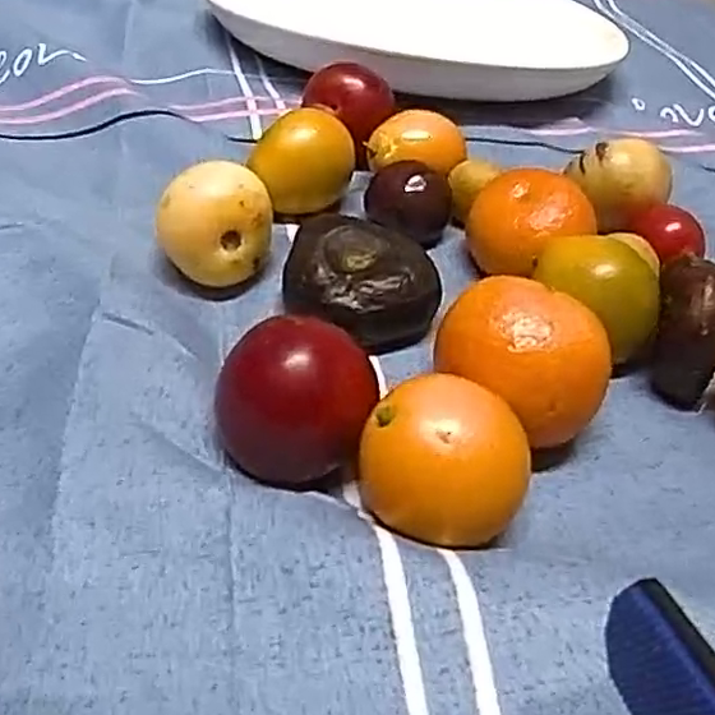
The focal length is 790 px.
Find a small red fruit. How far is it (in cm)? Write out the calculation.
Pixel: (293, 401)
Edge pixels: (254, 476), (330, 324)
Size in the image = sqrt((330 - 254)^2 + (476 - 324)^2) = 170 px
Actual size: about 3.9 cm
Distance from the camera = focal length * actual size / size in the image = 790 * 3.9 / 170 = 18.1 cm
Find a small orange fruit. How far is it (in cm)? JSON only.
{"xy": [520, 211], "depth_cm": 24.6}
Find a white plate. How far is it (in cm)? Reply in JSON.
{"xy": [434, 27], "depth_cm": 48.1}
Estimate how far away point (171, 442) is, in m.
0.19
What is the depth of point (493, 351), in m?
0.18
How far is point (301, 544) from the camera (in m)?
0.16
